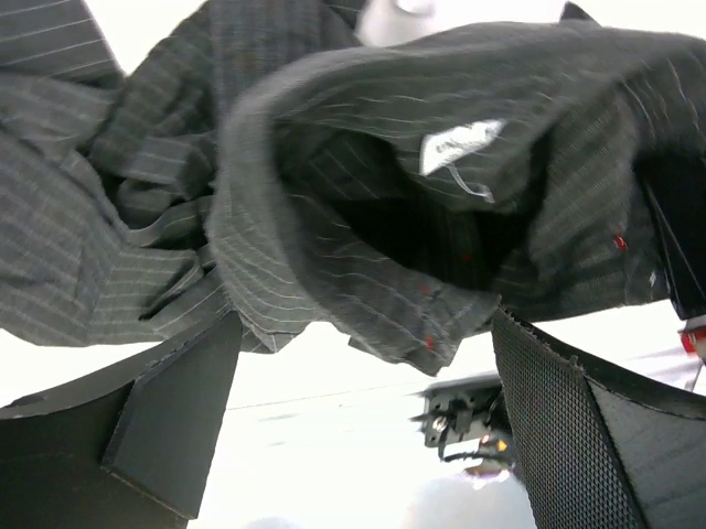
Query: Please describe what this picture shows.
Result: The picture shows a dark grey striped piece of fabric with a white label, lying crumpled on a white surface, with two dark gripper fingers in the foreground.
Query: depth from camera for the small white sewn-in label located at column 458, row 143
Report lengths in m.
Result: about 0.167 metres
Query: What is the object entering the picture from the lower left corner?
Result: It is a dark gripper finger.
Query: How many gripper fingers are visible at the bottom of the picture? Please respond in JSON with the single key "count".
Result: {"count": 2}
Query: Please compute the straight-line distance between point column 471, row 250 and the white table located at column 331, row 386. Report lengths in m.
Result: about 0.177 metres
